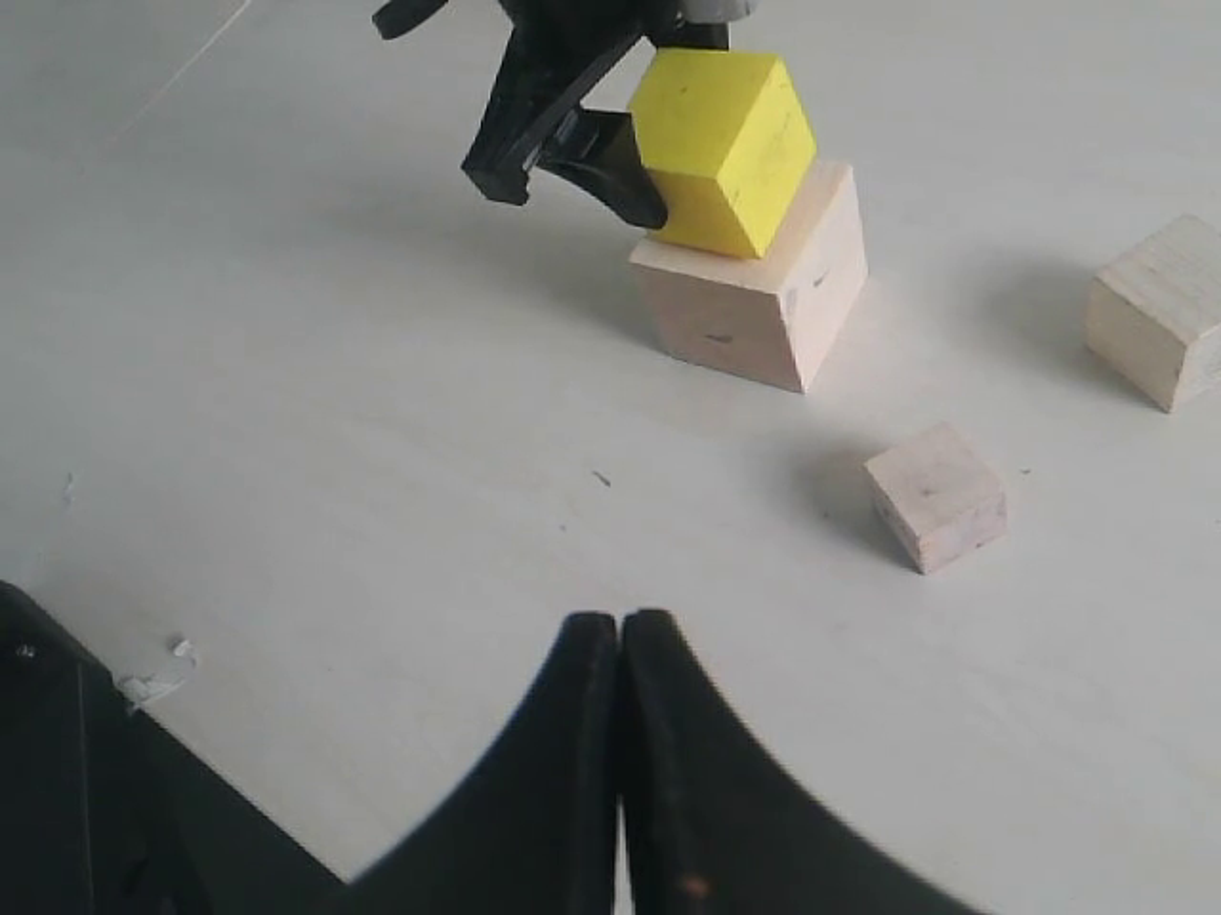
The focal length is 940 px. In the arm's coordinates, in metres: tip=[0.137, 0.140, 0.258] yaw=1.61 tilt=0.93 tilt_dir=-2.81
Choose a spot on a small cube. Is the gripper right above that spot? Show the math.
Small cube: at (939, 496)
Spot straight below the gripper: (866, 869)
Gap right in the picture ≈ 0.048 m
Gap up in the picture ≈ 0.131 m
Picture right, in the arm's axes = (cos(yaw), sin(yaw)) = (cos(1.61), sin(1.61)) = (-0.039, 0.999)
Picture up, in the arm's axes = (-sin(yaw), cos(yaw)) = (-0.999, -0.039)
Move = gap right × picture right + gap up × picture up = 0.048 × (-0.039, 0.999) + 0.131 × (-0.999, -0.039) = (-0.133, 0.043) m
Target = tip + move = (0.137, 0.140) + (-0.133, 0.043) = (0.004, 0.183) m
Distance to move = √((-0.133)² + 0.043²) = 0.140 m
Lined up (within 0.02 m)? 0.140 ≥ 0.02, so no
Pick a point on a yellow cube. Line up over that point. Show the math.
Yellow cube: at (722, 128)
Spot straight below the gripper: (866, 869)
Gap right in the picture ≈ -0.011 m
Gap up in the picture ≈ 0.262 m
Picture right, in the arm's axes = (cos(yaw), sin(yaw)) = (cos(1.61), sin(1.61)) = (-0.039, 0.999)
Picture up, in the arm's axes = (-sin(yaw), cos(yaw)) = (-0.999, -0.039)
Move = gap right × picture right + gap up × picture up = -0.011 × (-0.039, 0.999) + 0.262 × (-0.999, -0.039) = (-0.261, -0.021) m
Target = tip + move = (0.137, 0.140) + (-0.261, -0.021) = (-0.124, 0.119) m
Distance to move = √((-0.261)² + (-0.021)²) = 0.262 m
Lined up already (within 0.02 m)? 0.262 ≥ 0.02, so no
